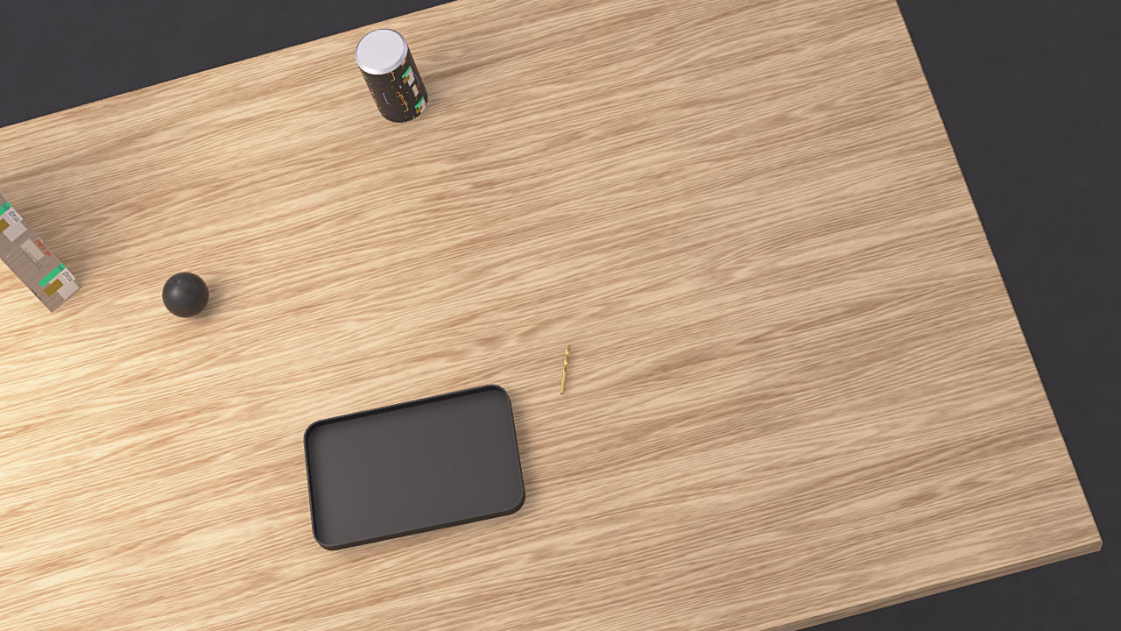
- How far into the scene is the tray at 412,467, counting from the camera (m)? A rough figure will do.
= 2.1
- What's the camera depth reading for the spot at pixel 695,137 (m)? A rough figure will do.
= 2.2
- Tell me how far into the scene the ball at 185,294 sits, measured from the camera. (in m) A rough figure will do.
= 2.2
